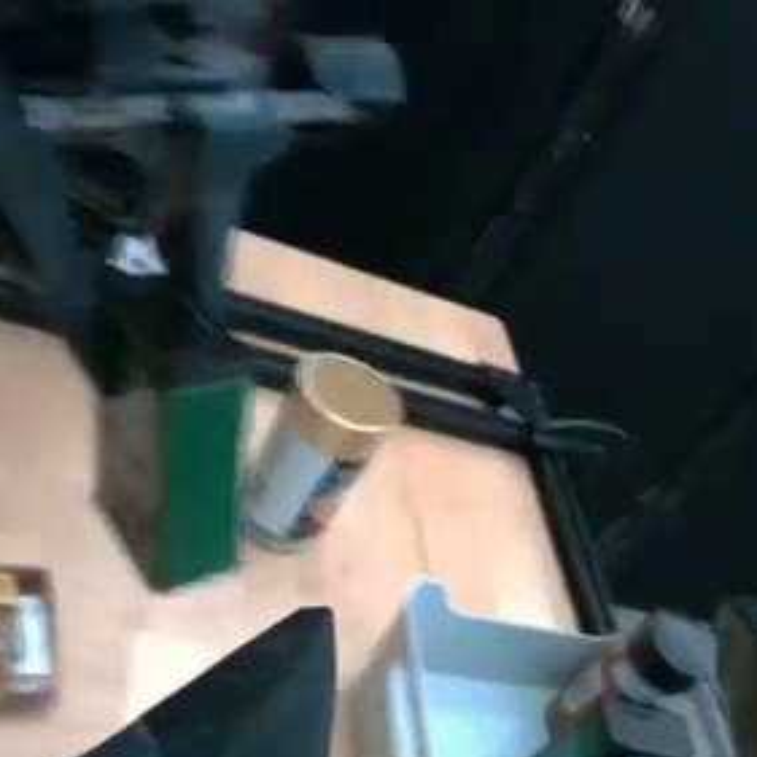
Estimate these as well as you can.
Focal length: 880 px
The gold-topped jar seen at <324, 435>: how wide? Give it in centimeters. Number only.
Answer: 5.5
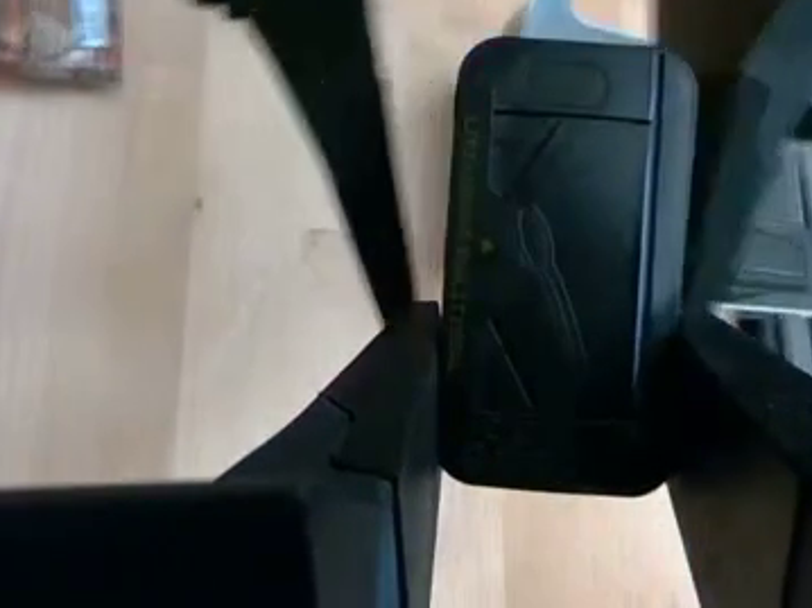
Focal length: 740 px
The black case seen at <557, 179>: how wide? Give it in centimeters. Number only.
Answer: 2.9
